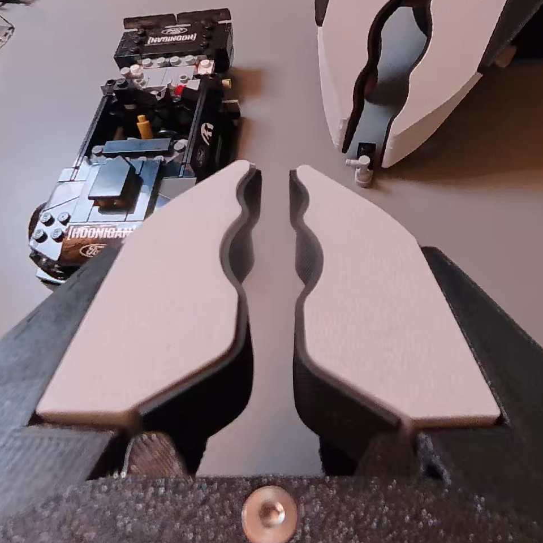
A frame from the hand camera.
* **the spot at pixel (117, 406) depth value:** 6.8 cm
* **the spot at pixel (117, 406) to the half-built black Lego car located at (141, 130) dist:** 17.6 cm
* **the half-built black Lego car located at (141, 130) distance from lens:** 21.4 cm
